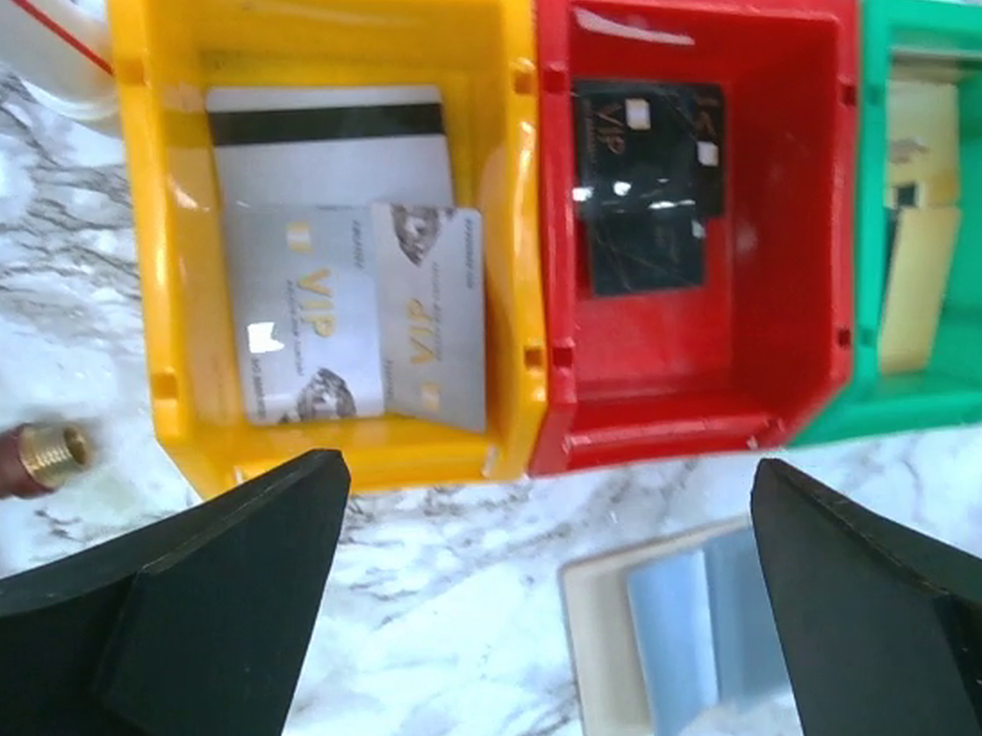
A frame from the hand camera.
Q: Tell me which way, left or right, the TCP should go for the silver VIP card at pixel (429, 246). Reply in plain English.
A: Measured against the claw, the silver VIP card at pixel (429, 246) lies left.
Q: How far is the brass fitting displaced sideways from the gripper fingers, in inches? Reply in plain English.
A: The lateral offset of the brass fitting from the gripper fingertips is 7.2 inches to the left.
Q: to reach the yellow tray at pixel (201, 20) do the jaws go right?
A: No
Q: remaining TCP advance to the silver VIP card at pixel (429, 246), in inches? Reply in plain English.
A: The forward offset of the silver VIP card at pixel (429, 246) from the gripper's fingertips along the approach axis is 5.1 inches.
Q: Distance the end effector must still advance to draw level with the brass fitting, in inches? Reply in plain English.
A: The forward offset of the brass fitting from the gripper's fingertips along the approach axis is 2.3 inches.
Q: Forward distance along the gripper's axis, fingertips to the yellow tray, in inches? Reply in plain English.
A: In the pointing direction, the distance still to close between the jaws and the yellow tray is 5.7 inches.
